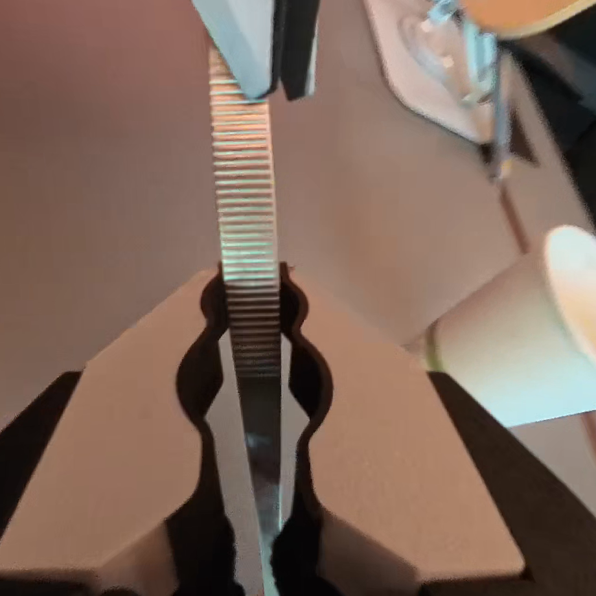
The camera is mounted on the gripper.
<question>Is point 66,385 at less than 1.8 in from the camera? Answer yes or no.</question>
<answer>No.</answer>
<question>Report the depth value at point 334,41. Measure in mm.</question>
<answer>470 mm.</answer>
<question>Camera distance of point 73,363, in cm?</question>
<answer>20.2 cm.</answer>
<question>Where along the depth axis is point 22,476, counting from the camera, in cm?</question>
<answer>7.1 cm.</answer>
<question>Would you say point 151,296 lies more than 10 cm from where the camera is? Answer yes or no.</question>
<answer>Yes.</answer>
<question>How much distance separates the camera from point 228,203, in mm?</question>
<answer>118 mm.</answer>
